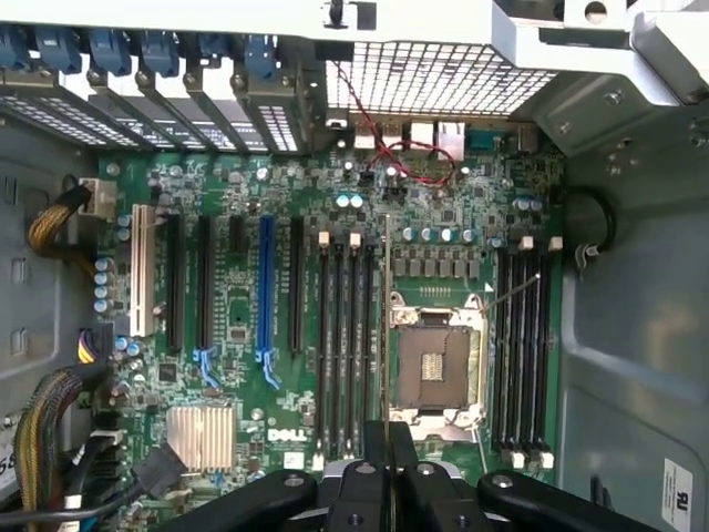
<question>How far back from the lens is the ribbed silver heatsink at (201, 435)? Measure in cm. Round it.</question>
<answer>30cm</answer>
<question>In this picture, how far from the camera is pixel (653, 245)? Measure in cm. Round it.</question>
<answer>22cm</answer>
<question>If I'm looking through this camera, how far away is pixel (584, 213)? Measure in cm. Round it.</question>
<answer>29cm</answer>
<question>What's the depth to pixel (293, 284)? Measure in cm. Round it.</question>
<answer>30cm</answer>
<question>How far does pixel (656, 185) lie from the point of view of this shot? Measure in cm. Round it.</question>
<answer>22cm</answer>
<question>How far is pixel (302, 247) from me, looking through this camera? Measure in cm. Round it.</question>
<answer>30cm</answer>
<question>What depth would a depth sensor at the camera report for pixel (527, 327)? Measure in cm. Round it.</question>
<answer>30cm</answer>
